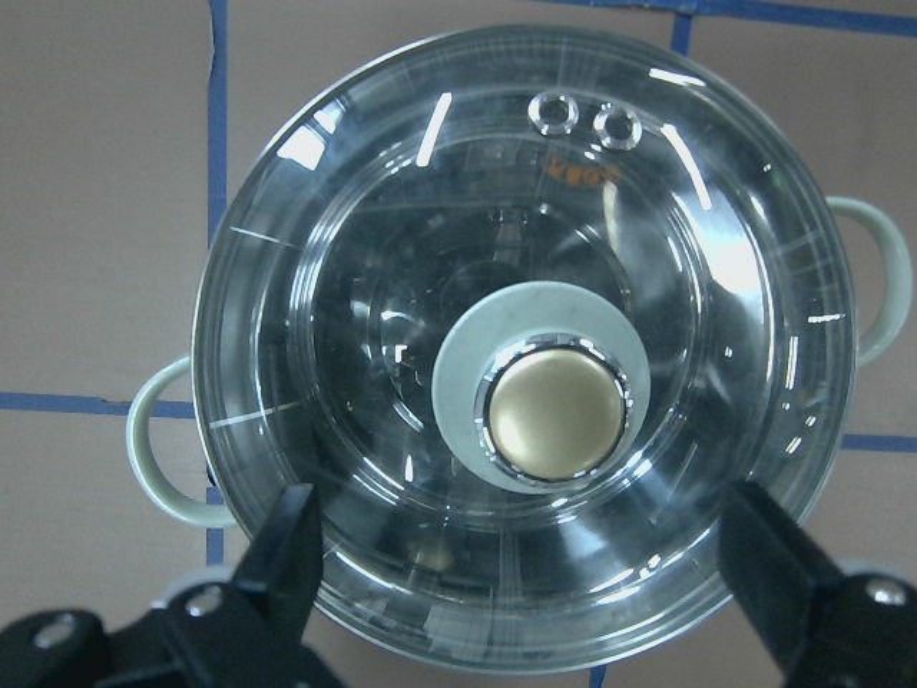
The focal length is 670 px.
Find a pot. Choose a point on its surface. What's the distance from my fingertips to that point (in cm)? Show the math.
Where the fingertips would meet: pixel (518, 504), depth ≈ 15.9 cm
Pot: pixel (526, 294), depth ≈ 20.7 cm
Ahead = object depth - fingertip depth = 20.7 - 15.9 = 4.8 cm
Right of the fingertips ≈ 0.6 cm
Down from the fingertips ≈ -5.3 cm
Total distance = √(ahead² + right² + down²) = √(4.8² + 0.6² + (-5.3)²) = 7.2 cm
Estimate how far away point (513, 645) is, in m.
0.263
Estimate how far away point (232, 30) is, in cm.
34.3
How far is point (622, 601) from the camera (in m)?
0.270
